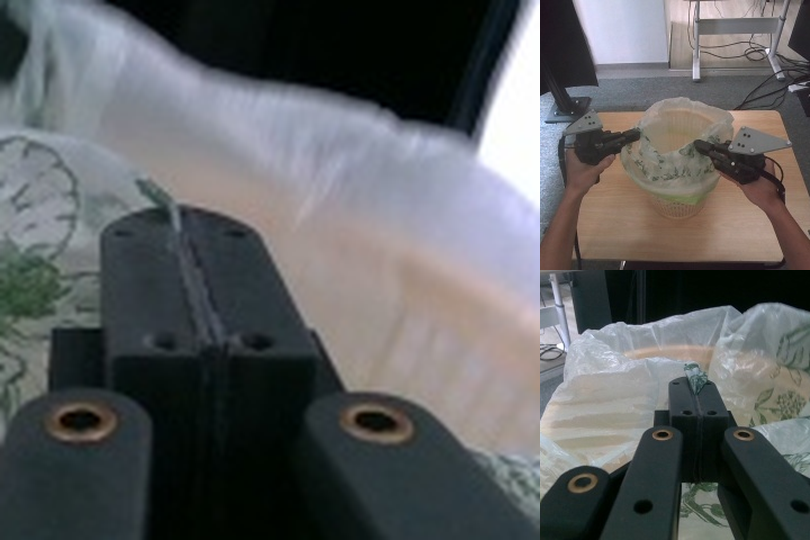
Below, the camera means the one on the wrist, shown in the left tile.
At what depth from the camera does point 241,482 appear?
88mm

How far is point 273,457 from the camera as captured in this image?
8.9cm

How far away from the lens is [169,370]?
87mm

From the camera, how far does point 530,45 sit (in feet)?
6.12

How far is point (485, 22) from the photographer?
1486mm
